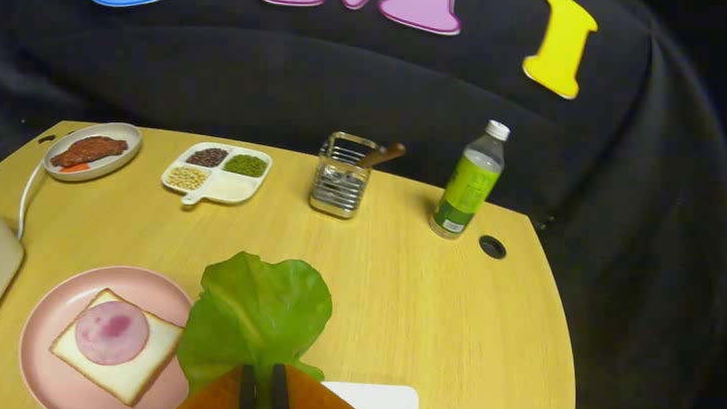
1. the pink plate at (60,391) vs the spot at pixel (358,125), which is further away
The spot at pixel (358,125) is further.
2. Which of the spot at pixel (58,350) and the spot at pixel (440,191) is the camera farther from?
Farther: the spot at pixel (440,191)
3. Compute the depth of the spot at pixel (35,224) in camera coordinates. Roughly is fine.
Its depth is about 32 cm.
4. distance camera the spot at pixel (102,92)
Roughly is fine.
Depth: 56 cm.
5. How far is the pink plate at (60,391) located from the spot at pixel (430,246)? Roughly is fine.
53 cm or so.
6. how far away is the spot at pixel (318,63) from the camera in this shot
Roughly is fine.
It's about 57 cm away.
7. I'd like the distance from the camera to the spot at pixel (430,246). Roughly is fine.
The camera is 50 cm from the spot at pixel (430,246).
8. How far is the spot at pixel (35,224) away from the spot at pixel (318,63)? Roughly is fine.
The distance is about 59 cm.
